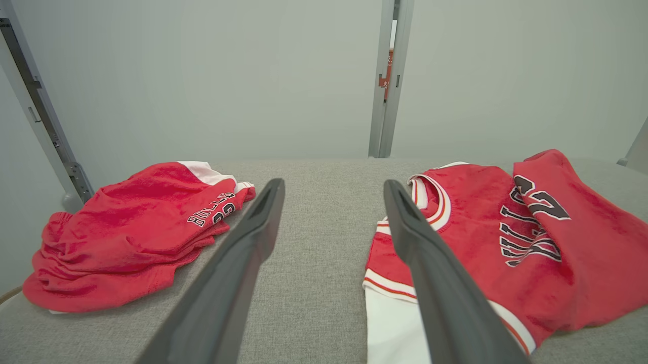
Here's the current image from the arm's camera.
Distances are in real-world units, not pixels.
The distance separating pixel (x=560, y=175) and pixel (x=243, y=46) is roughly 0.72m.
Pixel (x=323, y=256) has a depth from the camera of 0.27m.
Pixel (x=560, y=175) lies at roughly 0.32m from the camera.
Of pixel (x=405, y=152) and pixel (x=420, y=279), the more remote from the camera is pixel (x=405, y=152).
